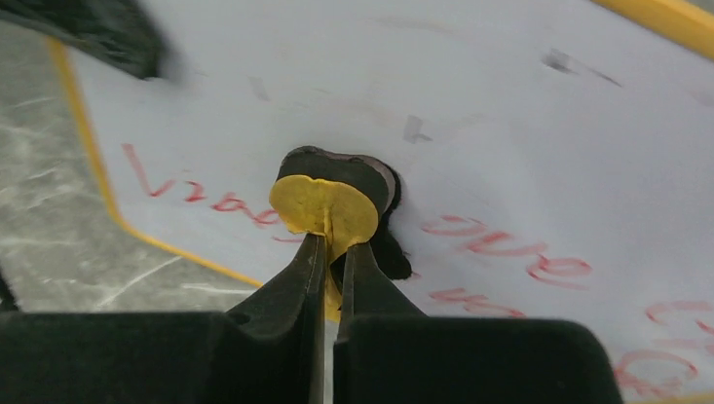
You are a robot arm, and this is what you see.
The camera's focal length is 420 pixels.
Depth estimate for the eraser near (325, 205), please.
Around 12.4 cm.
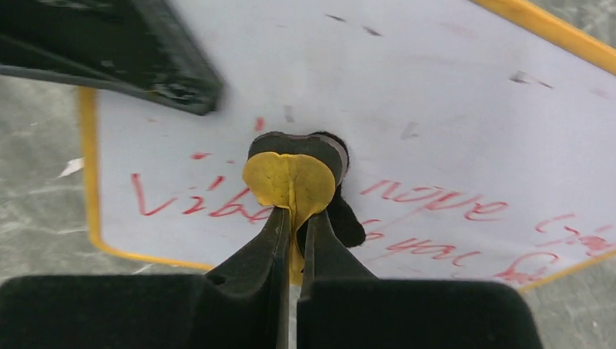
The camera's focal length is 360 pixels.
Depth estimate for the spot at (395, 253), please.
Around 20.0 cm.
